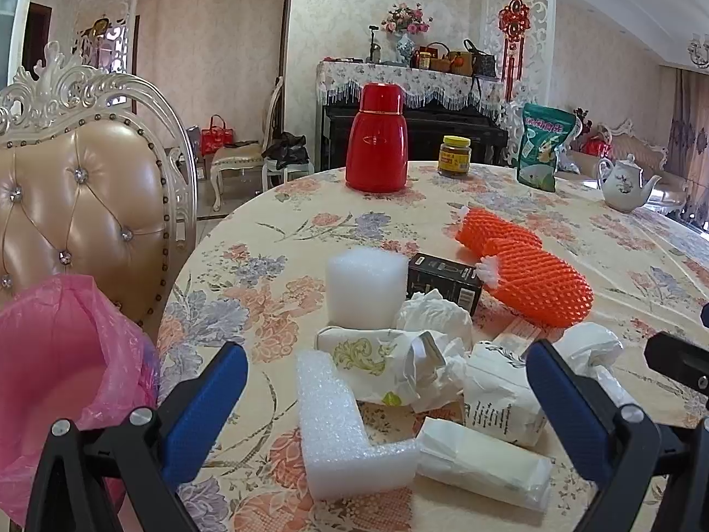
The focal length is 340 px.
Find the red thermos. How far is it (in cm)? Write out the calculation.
Position in the image: (377, 148)
Edges: (349, 138), (407, 138)
Size in pixels = 407 - 349 = 58 px
Physical size: about 12.5 cm
Distance = focal length * physical size / size in pixels = 340 * 12.5 / 58 = 73.3 cm
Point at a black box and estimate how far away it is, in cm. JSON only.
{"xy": [444, 279], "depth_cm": 34.8}
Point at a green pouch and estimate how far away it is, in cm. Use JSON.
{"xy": [545, 148], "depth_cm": 85.7}
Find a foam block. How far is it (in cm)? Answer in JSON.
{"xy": [366, 287], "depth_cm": 28.8}
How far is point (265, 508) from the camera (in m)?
0.150
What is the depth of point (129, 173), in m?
0.420
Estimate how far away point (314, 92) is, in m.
2.502
